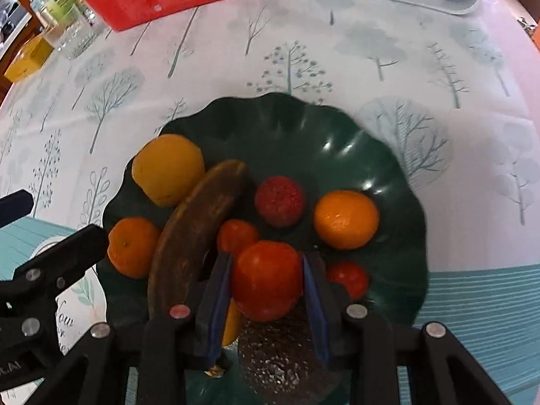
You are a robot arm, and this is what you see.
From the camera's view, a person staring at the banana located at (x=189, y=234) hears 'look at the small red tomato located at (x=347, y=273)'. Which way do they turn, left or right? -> right
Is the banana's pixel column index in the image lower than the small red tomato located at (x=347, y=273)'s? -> yes
